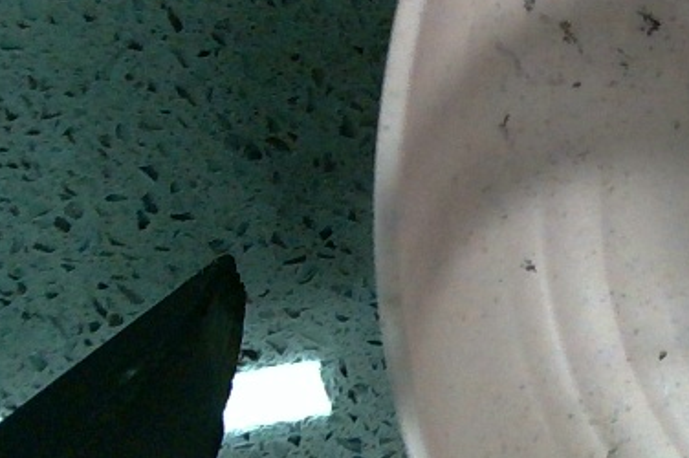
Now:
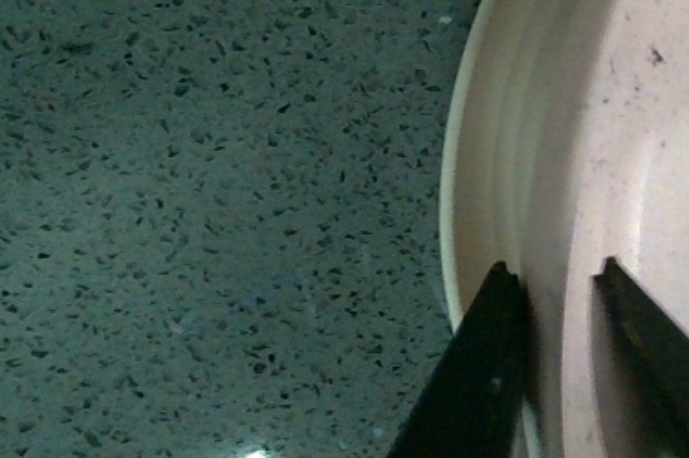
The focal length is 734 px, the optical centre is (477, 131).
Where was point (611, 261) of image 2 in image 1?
on the gripper
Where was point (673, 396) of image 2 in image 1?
on the gripper
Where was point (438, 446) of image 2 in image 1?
on the gripper
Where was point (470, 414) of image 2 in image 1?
on the gripper
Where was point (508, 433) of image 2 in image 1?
on the gripper
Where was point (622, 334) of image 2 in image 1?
on the gripper
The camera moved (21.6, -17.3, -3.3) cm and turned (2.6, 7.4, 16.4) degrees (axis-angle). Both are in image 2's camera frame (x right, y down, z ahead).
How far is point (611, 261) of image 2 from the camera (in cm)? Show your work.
Match in image 1: it moves with the camera, so can't triangulate
Depth by eye ≈ 9.8 cm
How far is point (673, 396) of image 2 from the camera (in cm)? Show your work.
Match in image 1: it moves with the camera, so can't triangulate
Depth by eye ≈ 7.4 cm
